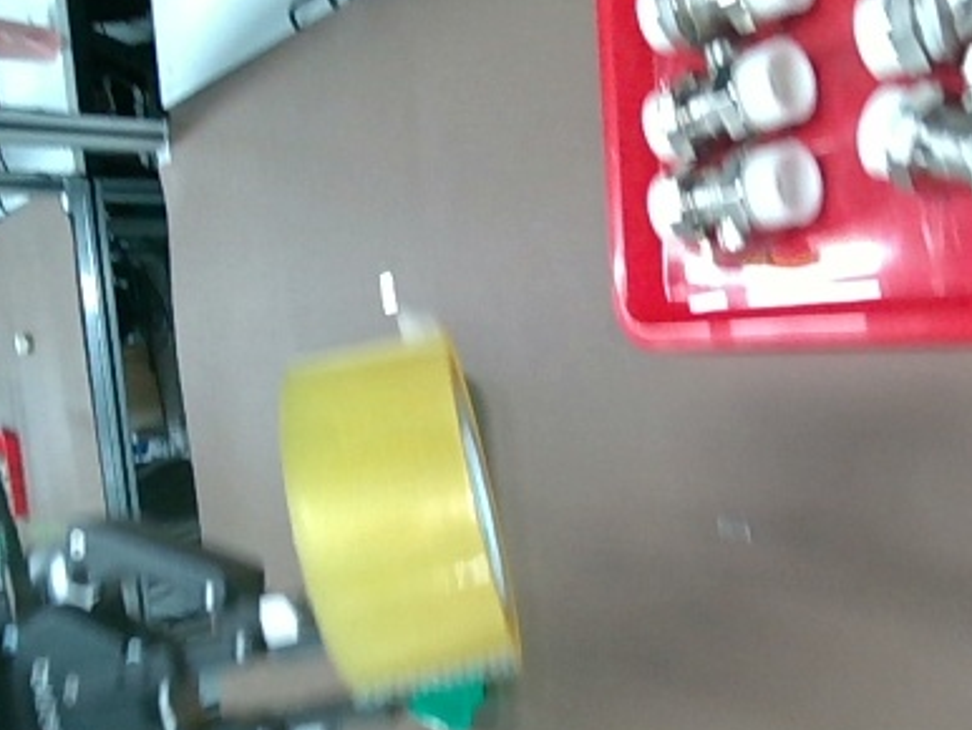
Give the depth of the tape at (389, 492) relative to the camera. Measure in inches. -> 9.7 inches.
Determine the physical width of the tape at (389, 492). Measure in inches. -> 2.0 inches.
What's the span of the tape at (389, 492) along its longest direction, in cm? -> 9.4 centimeters.
